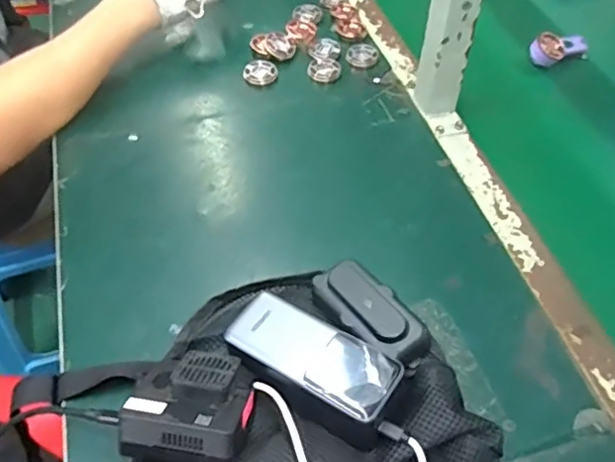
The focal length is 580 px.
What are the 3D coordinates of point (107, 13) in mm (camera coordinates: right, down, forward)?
(-222, -242, 662)

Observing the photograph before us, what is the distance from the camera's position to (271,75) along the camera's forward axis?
0.698 meters

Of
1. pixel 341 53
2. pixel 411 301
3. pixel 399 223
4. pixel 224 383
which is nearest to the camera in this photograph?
pixel 224 383

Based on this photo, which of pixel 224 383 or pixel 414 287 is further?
pixel 414 287

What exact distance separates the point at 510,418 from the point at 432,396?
0.261ft

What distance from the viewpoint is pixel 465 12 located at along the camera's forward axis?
0.570 metres

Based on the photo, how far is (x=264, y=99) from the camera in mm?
684

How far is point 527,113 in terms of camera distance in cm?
73.8

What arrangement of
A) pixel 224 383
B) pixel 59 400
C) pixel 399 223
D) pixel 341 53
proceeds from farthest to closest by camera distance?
pixel 341 53 > pixel 399 223 > pixel 59 400 > pixel 224 383

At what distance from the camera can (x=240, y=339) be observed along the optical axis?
43.0 cm

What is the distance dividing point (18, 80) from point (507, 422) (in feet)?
1.831

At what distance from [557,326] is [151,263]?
1.201 feet

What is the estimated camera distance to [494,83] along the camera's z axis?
76.4 cm

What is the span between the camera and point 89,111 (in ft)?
2.163

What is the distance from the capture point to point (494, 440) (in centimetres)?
39.4

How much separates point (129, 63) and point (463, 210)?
42.4 cm

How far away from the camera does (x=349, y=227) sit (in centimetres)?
55.9

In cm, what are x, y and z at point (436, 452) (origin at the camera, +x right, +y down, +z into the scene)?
(8.9, 15.2, 39.8)

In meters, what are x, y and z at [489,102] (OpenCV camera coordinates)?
(0.243, -0.171, 0.769)

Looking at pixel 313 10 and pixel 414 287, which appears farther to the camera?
pixel 313 10

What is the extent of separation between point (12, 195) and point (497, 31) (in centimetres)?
71.5

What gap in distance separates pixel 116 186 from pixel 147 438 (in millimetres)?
295
